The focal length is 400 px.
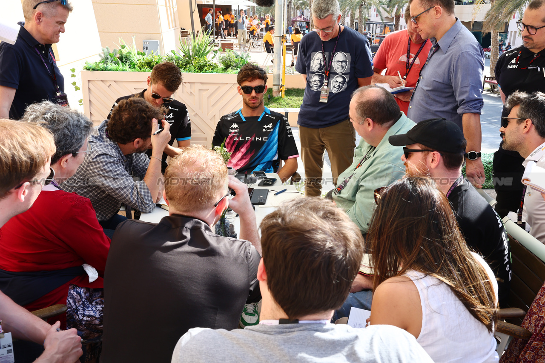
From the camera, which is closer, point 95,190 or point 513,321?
point 513,321

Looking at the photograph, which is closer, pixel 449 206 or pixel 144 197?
pixel 449 206

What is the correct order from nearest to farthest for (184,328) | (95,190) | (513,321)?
1. (184,328)
2. (513,321)
3. (95,190)

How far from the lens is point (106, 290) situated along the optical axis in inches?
59.2

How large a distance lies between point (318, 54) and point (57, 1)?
245 cm

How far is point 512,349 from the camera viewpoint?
185 cm

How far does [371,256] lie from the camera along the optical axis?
1.68 m

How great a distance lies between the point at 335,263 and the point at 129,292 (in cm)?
81

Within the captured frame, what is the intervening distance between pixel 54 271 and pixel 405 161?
6.56ft

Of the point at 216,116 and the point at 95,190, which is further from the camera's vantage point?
the point at 216,116

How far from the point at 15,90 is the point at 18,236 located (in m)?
1.85

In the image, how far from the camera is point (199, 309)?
1392 mm

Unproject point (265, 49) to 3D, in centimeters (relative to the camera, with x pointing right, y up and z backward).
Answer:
(-41, 725, -2167)

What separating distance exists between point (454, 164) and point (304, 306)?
1.56 meters

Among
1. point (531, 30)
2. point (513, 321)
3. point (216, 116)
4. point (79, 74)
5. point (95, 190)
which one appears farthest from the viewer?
point (79, 74)

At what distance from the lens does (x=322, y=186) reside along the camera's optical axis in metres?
4.58

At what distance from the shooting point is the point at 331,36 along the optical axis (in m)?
4.14

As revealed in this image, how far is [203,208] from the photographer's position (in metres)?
1.68

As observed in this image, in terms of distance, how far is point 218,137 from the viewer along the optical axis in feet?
13.0

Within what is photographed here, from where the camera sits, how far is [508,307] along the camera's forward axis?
7.19 feet

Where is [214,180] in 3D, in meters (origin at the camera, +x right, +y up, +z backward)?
(-0.25, 0.01, -1.73)

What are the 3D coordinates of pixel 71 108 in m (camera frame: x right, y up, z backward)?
(-1.25, 0.45, -2.45)

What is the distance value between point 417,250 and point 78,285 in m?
1.63
